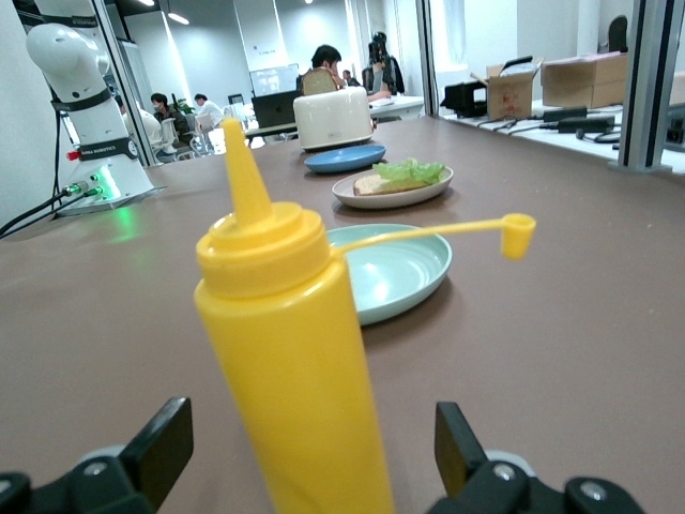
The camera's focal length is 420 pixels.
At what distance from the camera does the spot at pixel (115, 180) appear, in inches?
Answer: 39.3
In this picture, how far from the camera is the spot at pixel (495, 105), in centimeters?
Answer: 136.2
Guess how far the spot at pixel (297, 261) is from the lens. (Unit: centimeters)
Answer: 10.5
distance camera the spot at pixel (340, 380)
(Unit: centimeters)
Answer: 12.1
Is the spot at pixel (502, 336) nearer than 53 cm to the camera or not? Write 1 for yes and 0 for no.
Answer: 1
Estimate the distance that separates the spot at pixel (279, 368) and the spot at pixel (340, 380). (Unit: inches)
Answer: 0.8
